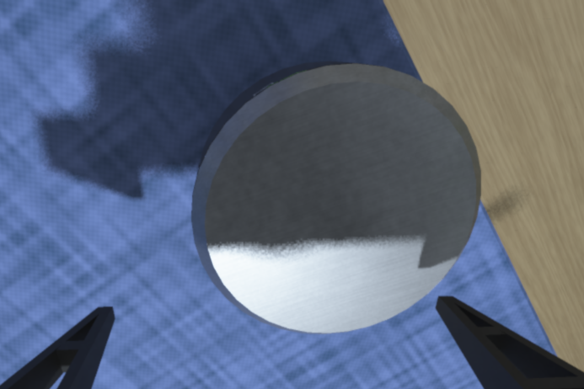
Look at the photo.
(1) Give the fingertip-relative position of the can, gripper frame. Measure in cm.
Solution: For the tool tip to get to the can, move it 1.6 centimetres to the right, 2.6 centimetres up and 1.4 centimetres forward.
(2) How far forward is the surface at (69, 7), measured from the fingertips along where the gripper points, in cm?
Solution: The gripper's remaining advance to be level with the surface at (69, 7) is 5.0 centimetres.
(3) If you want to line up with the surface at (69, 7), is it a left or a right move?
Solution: For alignment with the surface at (69, 7), the direction of travel is left.
